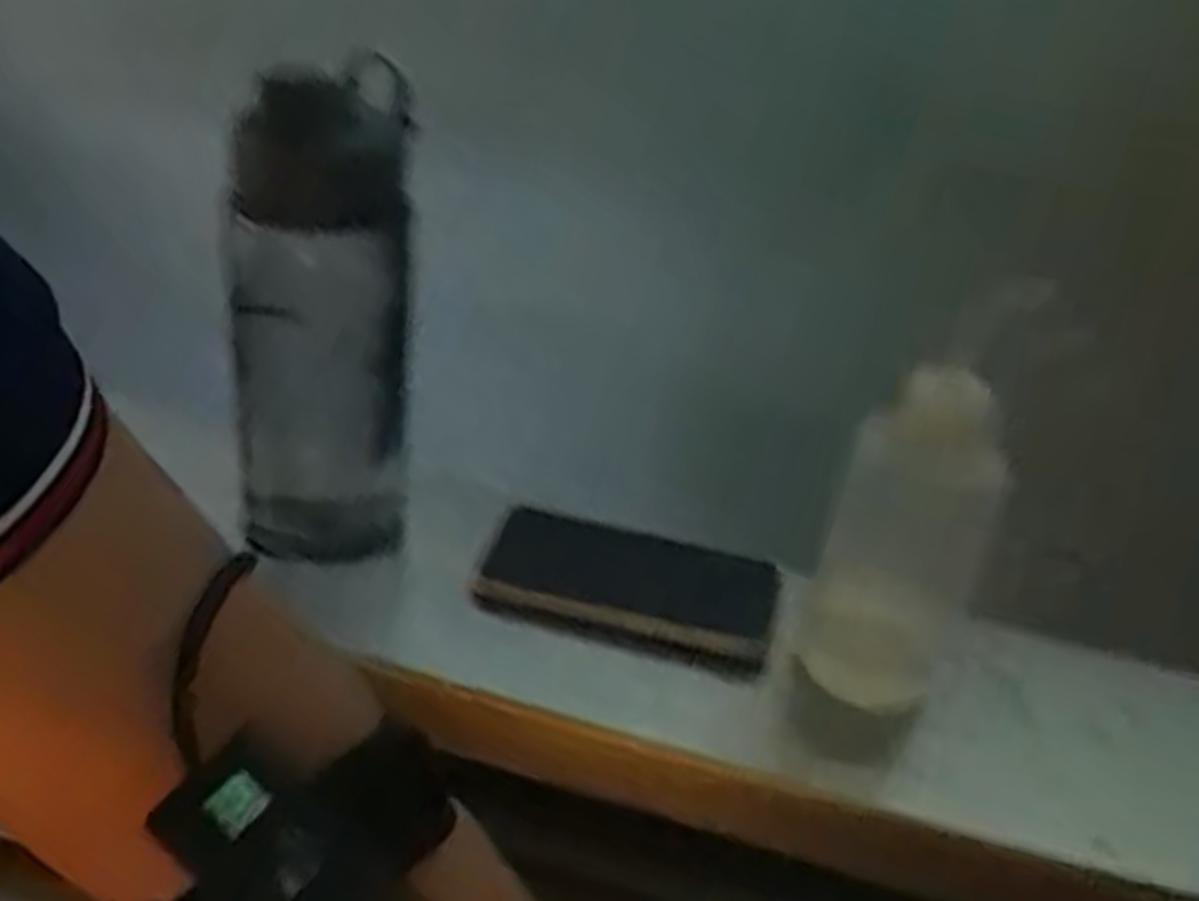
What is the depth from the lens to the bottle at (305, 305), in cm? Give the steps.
Edges: (357, 51), (344, 562)
Actual size across the line of sight ≈ 25.6 cm
Apparent size = sqrt((357 - 344)^2 + (562 - 51)^2) = 511 px
Focal length ≈ 1140 px
Depth = focal length * actual size / apparent size = 1140 * 25.6 / 511 = 57.1 cm
